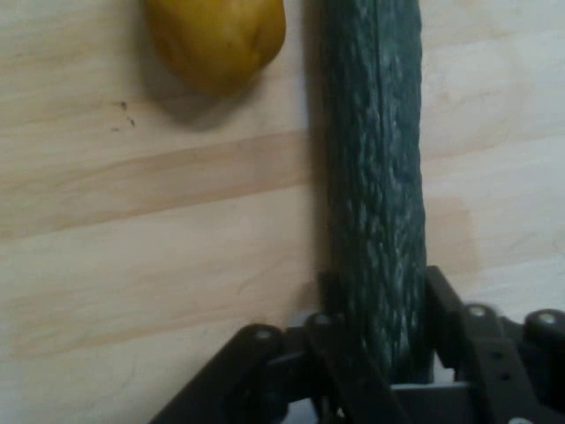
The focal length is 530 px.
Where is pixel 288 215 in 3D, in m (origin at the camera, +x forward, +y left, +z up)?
(0.214, -0.002, -0.002)

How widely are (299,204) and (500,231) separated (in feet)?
0.263

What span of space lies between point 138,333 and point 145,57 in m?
0.113

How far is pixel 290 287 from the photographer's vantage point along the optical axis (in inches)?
8.24

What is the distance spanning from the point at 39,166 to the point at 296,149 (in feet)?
0.342

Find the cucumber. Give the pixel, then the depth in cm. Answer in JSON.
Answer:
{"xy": [375, 202], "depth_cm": 17.1}

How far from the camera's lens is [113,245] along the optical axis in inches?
8.36

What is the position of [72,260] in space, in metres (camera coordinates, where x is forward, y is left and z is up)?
(0.211, 0.083, -0.019)

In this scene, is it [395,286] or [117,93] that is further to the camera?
[117,93]

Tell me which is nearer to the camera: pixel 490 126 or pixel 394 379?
pixel 394 379

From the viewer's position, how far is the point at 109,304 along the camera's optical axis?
208 mm

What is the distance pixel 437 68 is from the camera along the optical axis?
0.224 metres

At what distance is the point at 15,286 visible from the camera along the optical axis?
0.688 feet

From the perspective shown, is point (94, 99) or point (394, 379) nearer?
point (394, 379)

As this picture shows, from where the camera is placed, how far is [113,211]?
0.704 feet

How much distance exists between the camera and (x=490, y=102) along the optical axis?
0.221m

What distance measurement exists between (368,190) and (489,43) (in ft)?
0.334

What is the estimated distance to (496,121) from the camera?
220 millimetres
